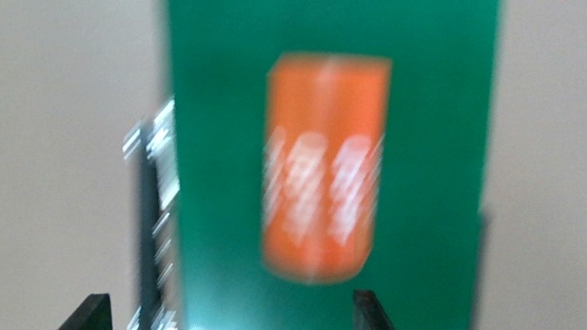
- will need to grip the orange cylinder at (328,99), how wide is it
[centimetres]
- 5.4cm.
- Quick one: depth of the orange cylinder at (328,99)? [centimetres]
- 17.2cm.
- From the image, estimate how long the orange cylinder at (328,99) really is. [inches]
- 4.4in.
